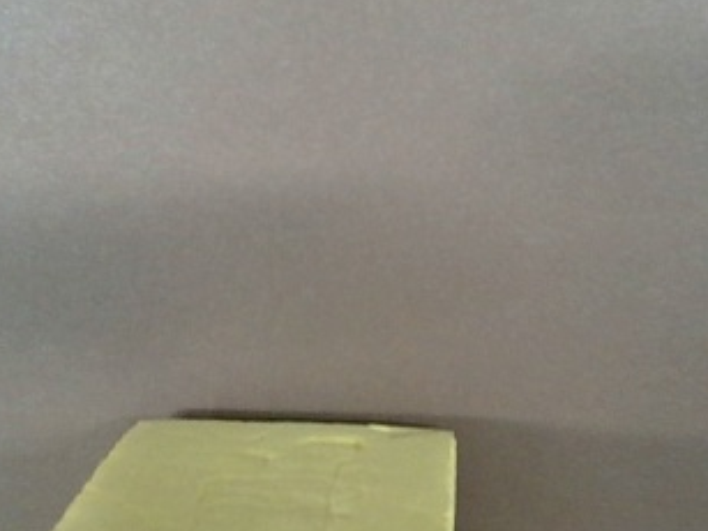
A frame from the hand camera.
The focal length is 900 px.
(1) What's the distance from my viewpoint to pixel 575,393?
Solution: It's about 0.171 m away.
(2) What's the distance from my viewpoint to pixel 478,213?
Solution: It's about 0.165 m away.
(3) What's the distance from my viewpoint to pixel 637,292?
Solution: It's about 0.165 m away.
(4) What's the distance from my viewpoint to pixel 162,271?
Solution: It's about 0.174 m away.
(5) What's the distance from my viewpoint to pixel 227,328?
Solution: It's about 0.175 m away.
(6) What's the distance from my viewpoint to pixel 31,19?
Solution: It's about 0.166 m away.
